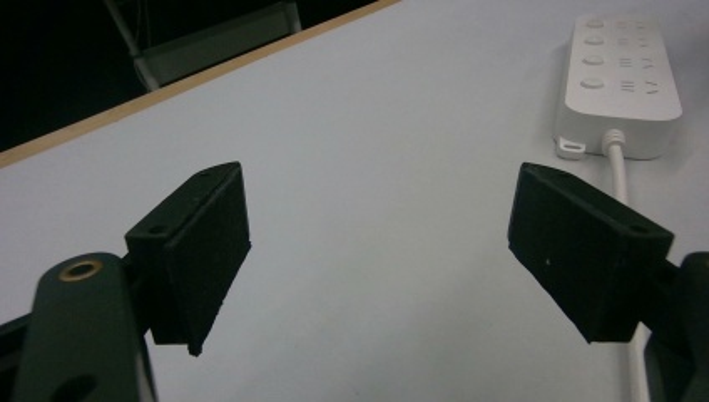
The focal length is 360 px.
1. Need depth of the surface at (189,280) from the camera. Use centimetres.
7.7
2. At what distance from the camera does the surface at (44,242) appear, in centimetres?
28.5
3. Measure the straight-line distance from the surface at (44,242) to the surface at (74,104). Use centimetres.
168.8
